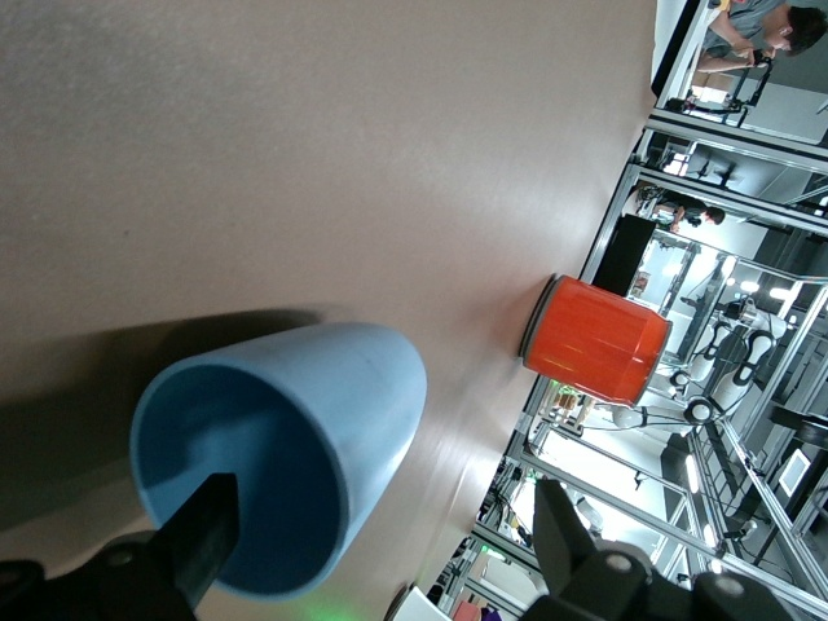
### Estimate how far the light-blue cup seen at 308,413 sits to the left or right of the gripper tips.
left by 0.019 m

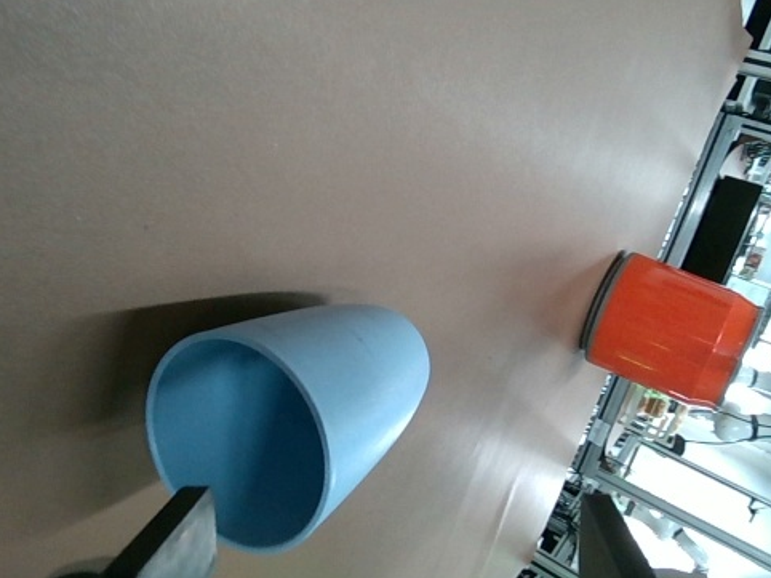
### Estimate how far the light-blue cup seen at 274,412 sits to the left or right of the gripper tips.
left by 0.058 m

